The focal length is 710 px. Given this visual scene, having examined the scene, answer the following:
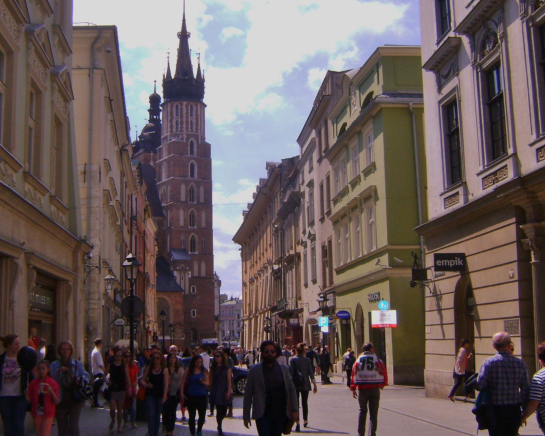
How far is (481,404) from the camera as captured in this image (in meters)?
7.39

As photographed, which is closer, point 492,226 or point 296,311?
point 492,226

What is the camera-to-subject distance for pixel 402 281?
27.3 meters

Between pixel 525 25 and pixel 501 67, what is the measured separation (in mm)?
1486

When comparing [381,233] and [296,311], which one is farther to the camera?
[296,311]

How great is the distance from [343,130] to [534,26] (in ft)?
64.7

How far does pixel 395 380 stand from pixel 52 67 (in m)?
17.0

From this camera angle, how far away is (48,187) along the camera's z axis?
51.6ft

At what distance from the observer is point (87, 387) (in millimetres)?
9321

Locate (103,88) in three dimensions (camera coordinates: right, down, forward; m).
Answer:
(-6.86, -5.25, 28.90)

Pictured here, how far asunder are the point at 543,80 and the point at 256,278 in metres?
57.0

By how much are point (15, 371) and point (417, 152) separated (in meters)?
21.2

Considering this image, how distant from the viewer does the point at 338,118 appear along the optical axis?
118ft

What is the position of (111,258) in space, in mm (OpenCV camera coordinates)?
(-7509, 1890, 33100)

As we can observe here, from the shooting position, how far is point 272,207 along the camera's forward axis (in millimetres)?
60689

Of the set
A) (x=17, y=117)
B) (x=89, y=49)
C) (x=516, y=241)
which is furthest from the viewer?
(x=89, y=49)

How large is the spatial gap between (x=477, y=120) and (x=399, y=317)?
1095cm

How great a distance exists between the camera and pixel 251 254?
250 ft

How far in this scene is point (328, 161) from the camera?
38.0 meters

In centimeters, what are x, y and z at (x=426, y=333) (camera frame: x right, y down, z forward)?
(470, 354, 2178)

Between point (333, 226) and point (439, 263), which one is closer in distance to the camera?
point (439, 263)

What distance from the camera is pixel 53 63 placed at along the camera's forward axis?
649 inches

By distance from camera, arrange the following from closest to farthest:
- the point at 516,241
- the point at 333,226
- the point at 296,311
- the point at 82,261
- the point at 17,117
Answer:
the point at 17,117
the point at 516,241
the point at 82,261
the point at 333,226
the point at 296,311
